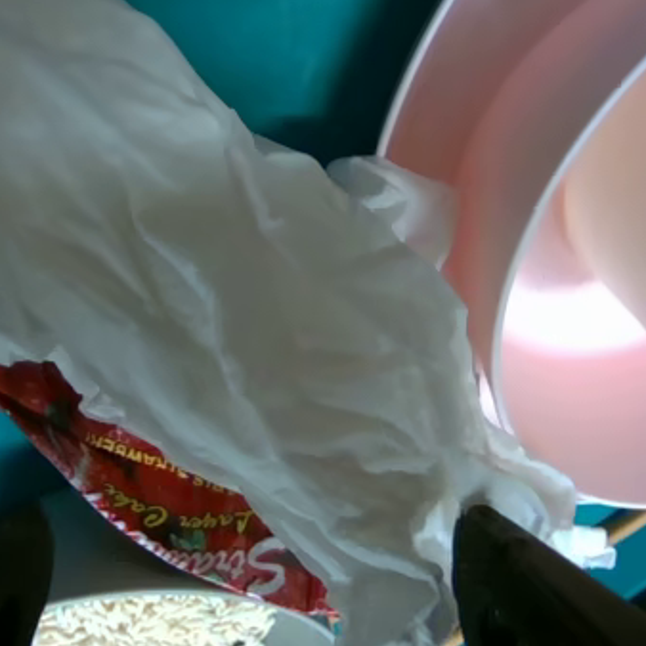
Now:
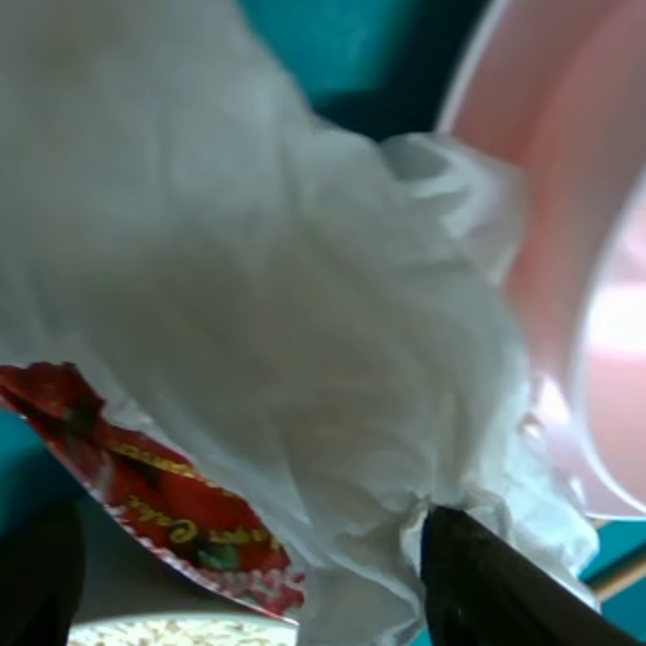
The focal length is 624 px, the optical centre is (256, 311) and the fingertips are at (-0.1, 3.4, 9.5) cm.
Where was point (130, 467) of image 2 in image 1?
[106, 458]
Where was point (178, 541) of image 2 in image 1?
[151, 525]
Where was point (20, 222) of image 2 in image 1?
[6, 238]
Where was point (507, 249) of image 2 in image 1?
[440, 255]
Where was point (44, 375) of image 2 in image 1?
[27, 374]
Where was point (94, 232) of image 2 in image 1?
[67, 244]
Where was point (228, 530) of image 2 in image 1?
[197, 515]
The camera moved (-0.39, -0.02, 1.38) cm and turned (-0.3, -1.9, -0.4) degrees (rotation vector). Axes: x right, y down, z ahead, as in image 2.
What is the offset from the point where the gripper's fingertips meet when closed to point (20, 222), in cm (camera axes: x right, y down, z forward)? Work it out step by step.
Match in image 1: (6, 238)
Lens distortion: small, but the parallax is too slight for a reliable depth
Estimated depth ≈ 8.7 cm
Right of the camera = (x − centre x) × depth ÷ focal length = (20 − 256) × 8.7 ÷ 624 = -3.3 cm
Down from the camera = (y − centre y) × depth ÷ focal length = (222 − 311) × 8.7 ÷ 624 = -1.2 cm
From the fingertips = (right, down, depth) − fingertips = (-3.3, -1.2, 8.7) − (-0.1, 3.4, 9.5) = (-3.2, -4.6, -0.8) cm
Would the fingertips close on that exact spot? no
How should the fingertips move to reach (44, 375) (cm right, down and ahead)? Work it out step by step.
Match in image 1: (27, 374)
Lens distortion: small
With the camera's turn undone = (27, 374) rotated by (0.3, 1.9, 0.4) degrees = (50, 368)
Disparity in y = 368 − 375 = -7 px, too small to triangulate
Estimated depth ≈ 11.2 cm
Right of the camera = (x − centre x) × depth ÷ focal length = (44 − 256) × 11.2 ÷ 624 = -3.8 cm
Down from the camera = (y − centre y) × depth ÷ focal length = (375 − 311) × 11.2 ÷ 624 = 1.1 cm
From the fingertips = (right, down, depth) − fingertips = (-3.8, 1.1, 11.2) − (-0.1, 3.4, 9.5) = (-3.7, -2.3, 1.7) cm
Would the fingertips close on that exact spot? no
